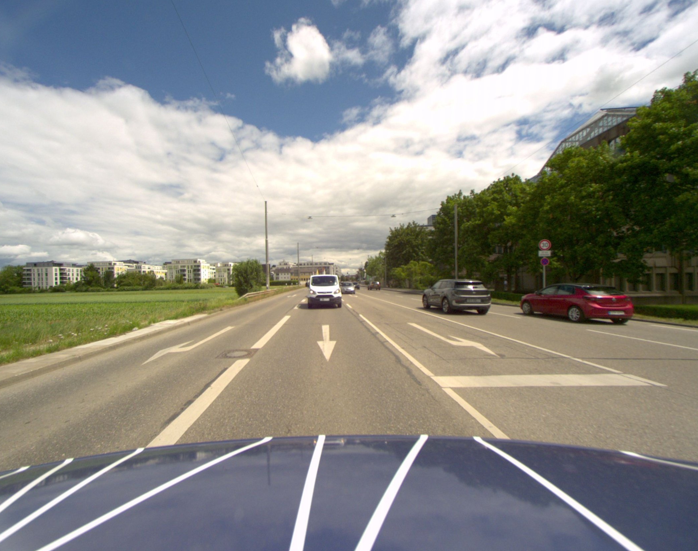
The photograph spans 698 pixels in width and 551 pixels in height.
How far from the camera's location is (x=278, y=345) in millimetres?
7868

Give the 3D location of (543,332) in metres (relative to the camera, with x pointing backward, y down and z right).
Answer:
(-9.98, 1.79, 5.98)

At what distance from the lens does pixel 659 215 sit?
61.8ft

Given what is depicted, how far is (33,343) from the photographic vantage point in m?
12.0

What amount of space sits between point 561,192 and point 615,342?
71.0 feet

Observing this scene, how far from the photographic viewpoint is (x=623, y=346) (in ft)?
26.5

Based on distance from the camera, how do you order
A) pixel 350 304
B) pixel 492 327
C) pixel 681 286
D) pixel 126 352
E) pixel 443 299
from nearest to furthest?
pixel 126 352 < pixel 492 327 < pixel 443 299 < pixel 350 304 < pixel 681 286

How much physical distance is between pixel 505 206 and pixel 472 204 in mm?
6073

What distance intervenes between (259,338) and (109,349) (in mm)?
3665

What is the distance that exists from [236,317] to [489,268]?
968 inches

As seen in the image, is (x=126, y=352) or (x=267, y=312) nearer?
(x=126, y=352)

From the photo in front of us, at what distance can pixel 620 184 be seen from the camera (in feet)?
64.4

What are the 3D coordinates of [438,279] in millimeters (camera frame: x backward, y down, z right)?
(-41332, 565, 11605)

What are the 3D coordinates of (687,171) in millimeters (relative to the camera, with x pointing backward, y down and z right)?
(-16119, -4932, 15996)

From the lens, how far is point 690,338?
9.38 meters

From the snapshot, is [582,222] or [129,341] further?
[582,222]

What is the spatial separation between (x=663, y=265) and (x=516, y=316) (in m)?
27.8

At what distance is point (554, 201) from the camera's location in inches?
907

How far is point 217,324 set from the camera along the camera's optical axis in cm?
1161

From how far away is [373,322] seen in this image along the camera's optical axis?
11.9 m

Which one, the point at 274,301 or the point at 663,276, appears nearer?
the point at 274,301

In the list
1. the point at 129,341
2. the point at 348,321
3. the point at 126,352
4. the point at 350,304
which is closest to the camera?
the point at 126,352

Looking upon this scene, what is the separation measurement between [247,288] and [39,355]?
19.0m
